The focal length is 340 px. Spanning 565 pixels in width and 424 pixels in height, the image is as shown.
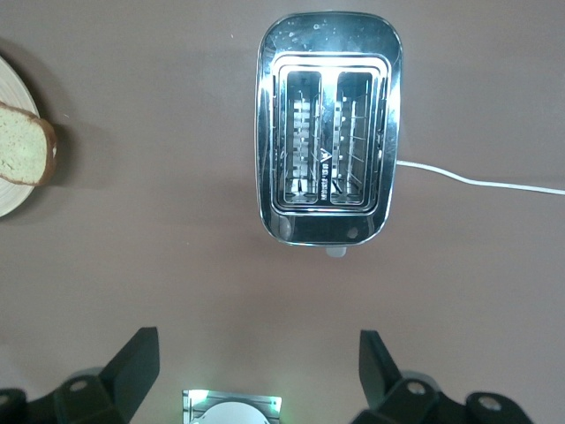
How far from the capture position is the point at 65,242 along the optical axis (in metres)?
0.600

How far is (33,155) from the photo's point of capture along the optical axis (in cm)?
50.3

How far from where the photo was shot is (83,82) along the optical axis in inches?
20.87

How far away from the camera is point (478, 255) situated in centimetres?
58.6

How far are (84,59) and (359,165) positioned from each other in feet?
1.480

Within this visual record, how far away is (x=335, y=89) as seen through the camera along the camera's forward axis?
13.91 inches

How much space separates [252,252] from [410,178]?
0.291 m

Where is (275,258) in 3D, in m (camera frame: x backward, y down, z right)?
(-0.597, 0.078, -0.015)

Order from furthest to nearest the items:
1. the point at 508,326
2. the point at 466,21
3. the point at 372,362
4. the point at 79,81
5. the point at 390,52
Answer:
the point at 508,326 → the point at 79,81 → the point at 466,21 → the point at 390,52 → the point at 372,362

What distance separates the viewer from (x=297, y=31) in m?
0.337

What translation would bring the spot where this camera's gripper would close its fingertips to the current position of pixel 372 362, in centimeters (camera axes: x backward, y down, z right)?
(4.0, -0.5, 4.3)

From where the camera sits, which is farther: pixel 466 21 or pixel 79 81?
pixel 79 81

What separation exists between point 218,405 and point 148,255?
1.083 ft

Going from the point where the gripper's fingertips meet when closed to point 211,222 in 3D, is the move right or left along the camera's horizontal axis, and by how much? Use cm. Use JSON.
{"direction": "left", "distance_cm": 11.4}

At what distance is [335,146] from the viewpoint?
0.388 m

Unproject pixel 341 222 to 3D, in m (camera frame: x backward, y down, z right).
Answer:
(-0.386, 0.010, 0.064)

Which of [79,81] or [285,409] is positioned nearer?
[79,81]

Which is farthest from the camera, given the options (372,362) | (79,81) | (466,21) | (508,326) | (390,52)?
(508,326)

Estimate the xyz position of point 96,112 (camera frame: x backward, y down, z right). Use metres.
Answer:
(-0.541, -0.161, -0.300)

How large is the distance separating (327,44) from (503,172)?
38.9 cm

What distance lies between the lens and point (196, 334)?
2.104 feet

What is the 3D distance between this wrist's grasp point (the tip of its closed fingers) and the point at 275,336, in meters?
0.503

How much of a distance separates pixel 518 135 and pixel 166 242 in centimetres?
60.3

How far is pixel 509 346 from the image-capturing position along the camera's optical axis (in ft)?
2.071

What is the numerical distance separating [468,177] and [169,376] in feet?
2.163

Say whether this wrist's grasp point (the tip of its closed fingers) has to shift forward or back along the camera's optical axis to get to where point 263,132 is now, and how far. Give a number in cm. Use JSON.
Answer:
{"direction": "forward", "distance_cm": 20.0}

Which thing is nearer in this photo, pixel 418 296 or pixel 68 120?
pixel 68 120
